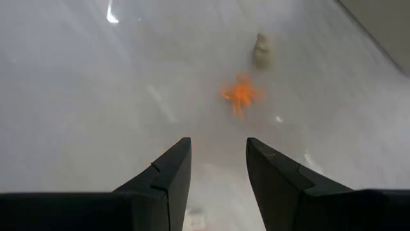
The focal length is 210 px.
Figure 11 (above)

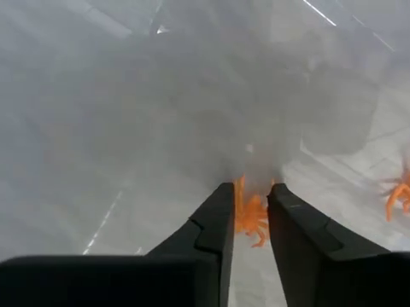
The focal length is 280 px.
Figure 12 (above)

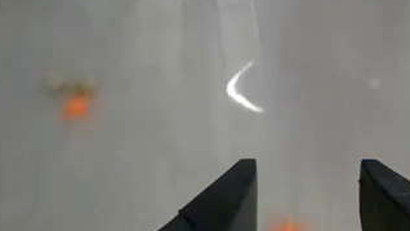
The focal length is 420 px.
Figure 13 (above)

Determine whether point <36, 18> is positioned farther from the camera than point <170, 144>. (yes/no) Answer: Yes.
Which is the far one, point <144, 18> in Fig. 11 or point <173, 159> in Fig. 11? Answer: point <144, 18> in Fig. 11
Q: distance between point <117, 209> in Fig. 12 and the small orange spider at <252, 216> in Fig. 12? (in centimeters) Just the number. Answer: 5.1
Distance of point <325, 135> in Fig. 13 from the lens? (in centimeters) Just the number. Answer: 30.1
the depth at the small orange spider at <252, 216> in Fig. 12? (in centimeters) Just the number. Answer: 10.7
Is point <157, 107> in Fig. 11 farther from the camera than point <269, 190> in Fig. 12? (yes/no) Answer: Yes.
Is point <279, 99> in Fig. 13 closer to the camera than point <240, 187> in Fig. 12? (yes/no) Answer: No.
